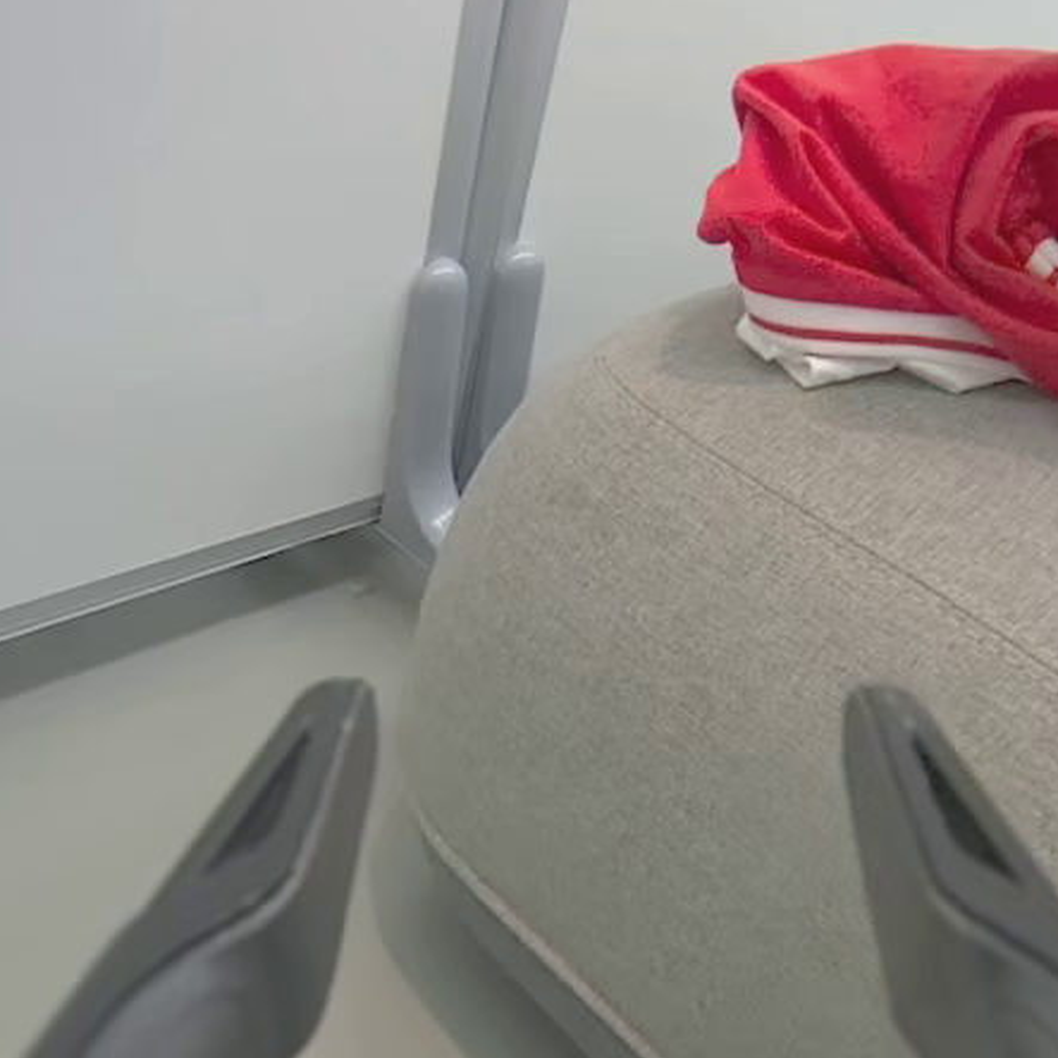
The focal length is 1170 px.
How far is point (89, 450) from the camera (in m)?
0.589
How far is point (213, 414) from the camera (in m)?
0.632
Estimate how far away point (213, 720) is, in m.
0.684
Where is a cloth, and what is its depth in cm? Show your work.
Location: (982, 201)
Opposite edges: (992, 380), (1033, 53)
Span in pixels = sqrt((1033 - 992)**2 + (380 - 53)**2) = 330 px
True span ~ 10.0 cm
Distance = focal length * true span / span in pixels = 1170 * 10.0 / 330 = 35.5 cm
